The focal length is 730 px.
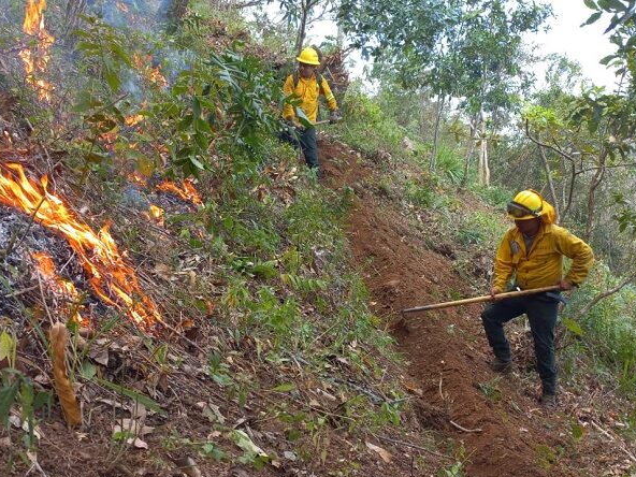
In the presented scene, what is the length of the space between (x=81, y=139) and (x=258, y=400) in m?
2.66

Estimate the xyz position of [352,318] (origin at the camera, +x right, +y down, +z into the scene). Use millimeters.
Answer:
(327, 749, 6768)

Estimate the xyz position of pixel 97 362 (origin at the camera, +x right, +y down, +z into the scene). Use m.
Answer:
(-1.13, 0.64, 3.74)

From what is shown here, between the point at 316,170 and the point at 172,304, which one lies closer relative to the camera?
the point at 172,304

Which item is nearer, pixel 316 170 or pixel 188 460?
pixel 188 460

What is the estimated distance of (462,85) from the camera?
14487mm

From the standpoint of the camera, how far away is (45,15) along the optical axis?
8300mm

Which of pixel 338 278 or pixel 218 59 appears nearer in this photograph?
pixel 218 59

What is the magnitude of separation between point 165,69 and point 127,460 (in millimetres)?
5915

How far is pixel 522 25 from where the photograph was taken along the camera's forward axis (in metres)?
15.0

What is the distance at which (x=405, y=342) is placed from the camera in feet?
24.3

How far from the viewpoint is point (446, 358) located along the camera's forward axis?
703 cm

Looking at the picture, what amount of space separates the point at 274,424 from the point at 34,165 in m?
2.29

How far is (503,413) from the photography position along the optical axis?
6.27 meters

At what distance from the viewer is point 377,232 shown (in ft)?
30.9

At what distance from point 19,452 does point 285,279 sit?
3.64 meters

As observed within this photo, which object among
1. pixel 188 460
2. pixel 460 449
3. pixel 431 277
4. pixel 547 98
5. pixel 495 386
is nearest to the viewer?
pixel 188 460

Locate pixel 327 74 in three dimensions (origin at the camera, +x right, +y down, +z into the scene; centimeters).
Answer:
(19, -327, 1479)

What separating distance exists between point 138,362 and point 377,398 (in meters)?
2.29

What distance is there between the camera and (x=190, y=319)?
4.75 meters

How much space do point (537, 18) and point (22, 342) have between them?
13.7m

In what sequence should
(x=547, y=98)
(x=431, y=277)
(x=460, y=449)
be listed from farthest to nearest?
(x=547, y=98), (x=431, y=277), (x=460, y=449)

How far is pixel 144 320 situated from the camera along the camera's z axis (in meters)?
4.39
